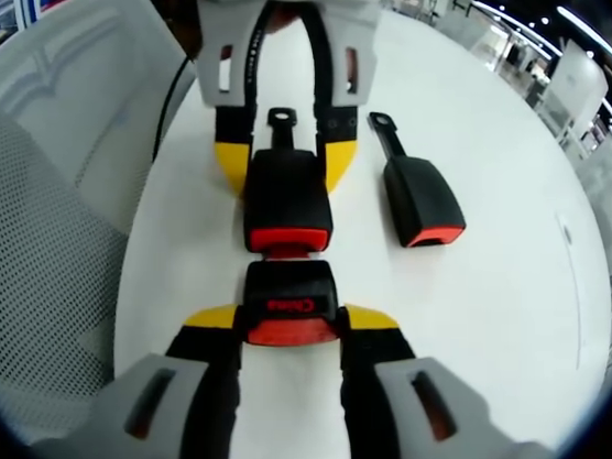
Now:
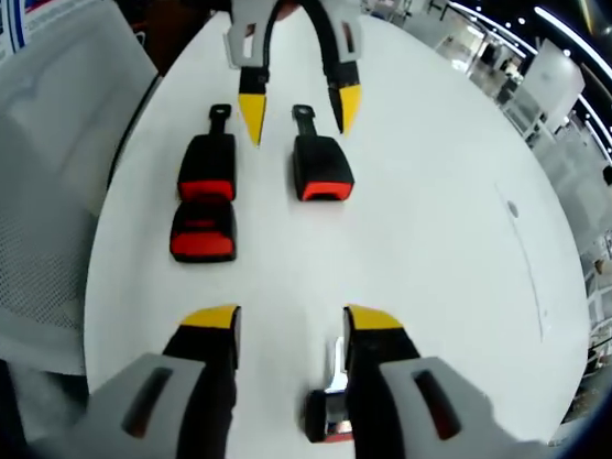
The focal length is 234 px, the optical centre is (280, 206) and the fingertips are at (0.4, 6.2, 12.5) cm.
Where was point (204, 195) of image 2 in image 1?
[283, 246]
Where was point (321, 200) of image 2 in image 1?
[425, 246]
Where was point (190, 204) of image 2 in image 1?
[268, 263]
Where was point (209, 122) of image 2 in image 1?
[270, 131]
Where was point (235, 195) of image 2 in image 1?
[325, 244]
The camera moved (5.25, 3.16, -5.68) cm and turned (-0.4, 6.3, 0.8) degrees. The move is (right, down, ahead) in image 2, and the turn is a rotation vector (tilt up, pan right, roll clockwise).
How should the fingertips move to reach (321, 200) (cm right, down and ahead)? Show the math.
In image 1: (425, 246)
Lens distortion: too large to triangulate
Depth by eye ~ 22.1 cm
Right of the camera = (x - centre x) * depth / focal length = (321 - 280) * 22.1 / 234 = 3.9 cm
Down from the camera = (y - centre y) * depth / focal length = (200 - 206) * 22.1 / 234 = -0.6 cm
From the fingertips = (right, down, depth) - fingertips = (3.9, -0.6, 22.1) - (0.4, 6.2, 12.5) = (3.5, -6.8, 9.6) cm
If I closed now, would that point be between the fingertips? no
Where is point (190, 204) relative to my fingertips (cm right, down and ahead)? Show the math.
In image 1: (268, 263)
Lens distortion: small
Without the rotation = (268, 263) rotated by (0.4, -6.3, -0.8) degrees = (243, 262)
Parallax in y = 262 - 204 = 58 px
Pixels from centre = 262 - 206 = 56 px
Depth = (focal length * move down - pixels from centre * move ahead) / parallax = (234 * 3.16 - 56 * (-5.68)) / 58 = (739.44 - (-318.08)) / 58 = 1057.52 / 58 = 18.2 cm
Right of the camera ~ -7.4 cm
Down from the camera ~ -0.2 cm
From the fingertips = (right, down, depth) - fingertips = (-7.4, -0.2, 18.2) - (0.4, 6.2, 12.5) = (-7.8, -6.4, 5.7) cm
If I closed now, would that point be between the fingertips? no
